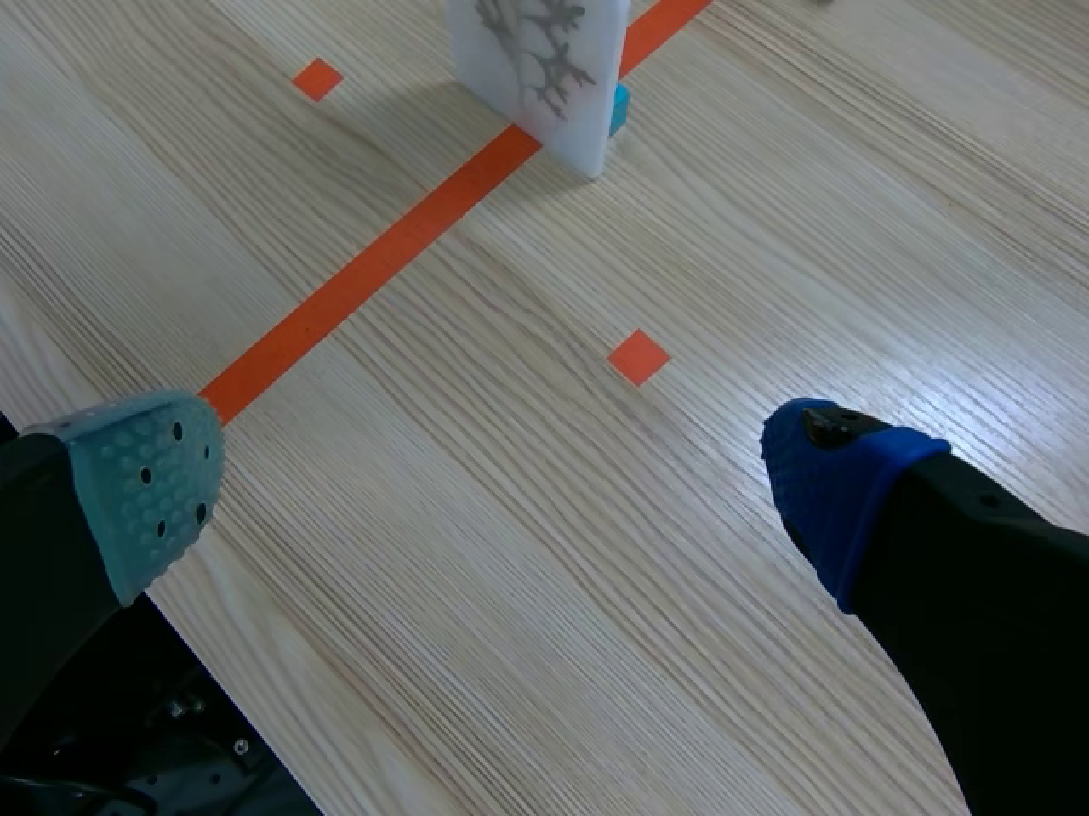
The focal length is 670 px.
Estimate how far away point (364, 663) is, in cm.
25.2
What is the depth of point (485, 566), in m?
0.262
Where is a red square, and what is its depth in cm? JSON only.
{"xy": [637, 357], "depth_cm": 28.6}
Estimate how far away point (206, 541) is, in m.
0.267
